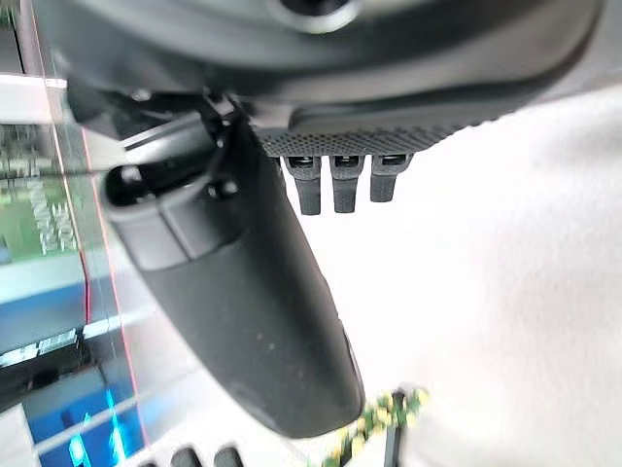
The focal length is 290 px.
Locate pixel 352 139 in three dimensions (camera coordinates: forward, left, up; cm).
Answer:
(8.0, -1.1, 2.8)

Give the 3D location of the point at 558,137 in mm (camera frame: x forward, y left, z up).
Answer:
(486, -408, 173)

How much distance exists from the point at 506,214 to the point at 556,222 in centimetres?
7.6

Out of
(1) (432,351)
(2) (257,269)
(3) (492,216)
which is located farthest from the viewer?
(1) (432,351)

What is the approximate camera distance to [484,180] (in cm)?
57.4

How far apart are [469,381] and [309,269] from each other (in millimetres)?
767

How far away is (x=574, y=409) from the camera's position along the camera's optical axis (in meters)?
0.55

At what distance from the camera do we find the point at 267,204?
0.211ft

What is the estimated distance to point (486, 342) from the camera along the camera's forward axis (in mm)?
635

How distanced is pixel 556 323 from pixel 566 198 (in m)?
0.23

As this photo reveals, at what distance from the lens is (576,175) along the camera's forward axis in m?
0.48

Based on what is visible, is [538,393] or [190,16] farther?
[538,393]

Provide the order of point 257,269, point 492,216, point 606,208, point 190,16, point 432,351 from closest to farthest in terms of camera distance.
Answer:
point 190,16 < point 257,269 < point 606,208 < point 492,216 < point 432,351

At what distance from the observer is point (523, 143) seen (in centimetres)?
52.0

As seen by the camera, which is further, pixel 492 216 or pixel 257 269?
pixel 492 216

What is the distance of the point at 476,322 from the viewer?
2.094 ft

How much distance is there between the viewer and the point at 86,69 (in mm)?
44

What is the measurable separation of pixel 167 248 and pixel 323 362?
57 mm

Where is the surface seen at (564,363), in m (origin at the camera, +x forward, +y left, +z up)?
(0.546, -0.472, -0.228)

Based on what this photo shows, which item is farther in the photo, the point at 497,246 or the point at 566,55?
the point at 497,246

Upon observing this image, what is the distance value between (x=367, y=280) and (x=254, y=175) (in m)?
0.78

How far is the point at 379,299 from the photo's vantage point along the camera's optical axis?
2.634ft

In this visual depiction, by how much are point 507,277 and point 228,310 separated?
0.66m
